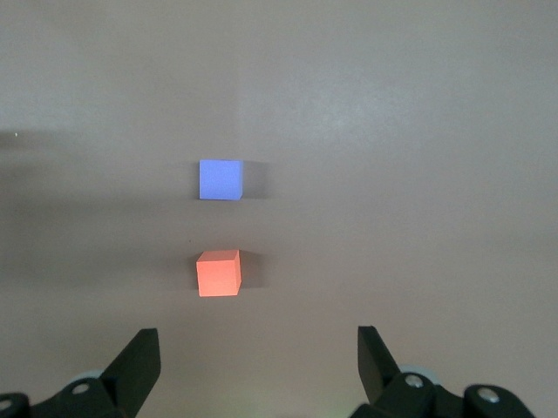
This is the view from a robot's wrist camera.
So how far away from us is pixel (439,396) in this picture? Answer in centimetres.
10.2 centimetres

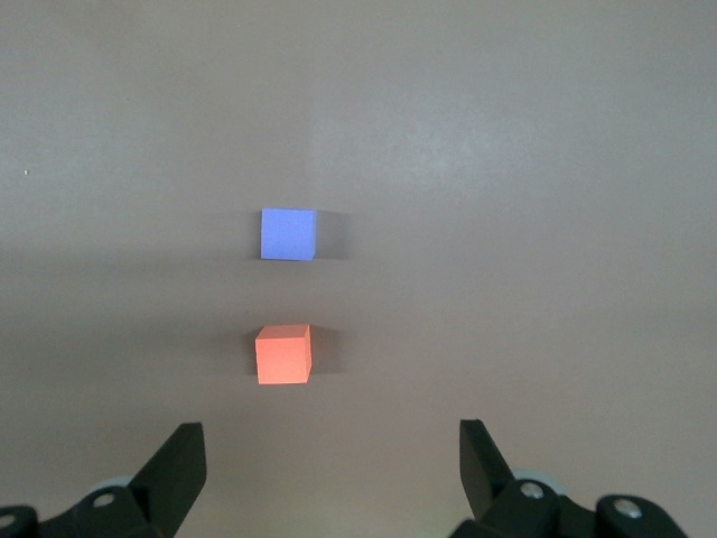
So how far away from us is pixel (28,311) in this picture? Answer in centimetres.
58.9 centimetres

